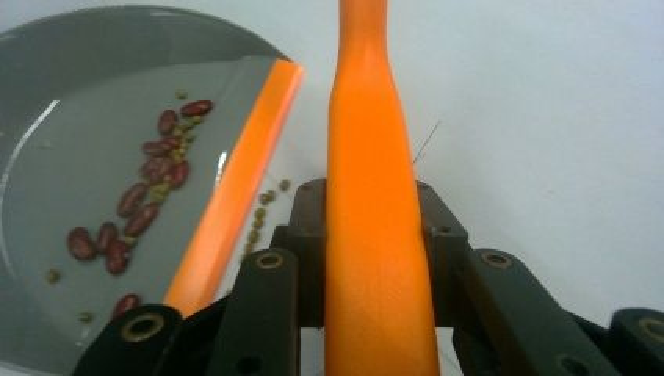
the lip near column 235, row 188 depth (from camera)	16.6 cm.
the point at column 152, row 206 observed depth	16.7 cm.
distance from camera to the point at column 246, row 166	17.2 cm.
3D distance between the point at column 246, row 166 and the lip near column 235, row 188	1.3 cm.
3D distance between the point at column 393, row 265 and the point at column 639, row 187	14.5 cm.
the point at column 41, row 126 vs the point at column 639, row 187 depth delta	4.8 cm.
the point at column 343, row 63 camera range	12.1 cm.
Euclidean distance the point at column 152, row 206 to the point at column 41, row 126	9.9 cm.
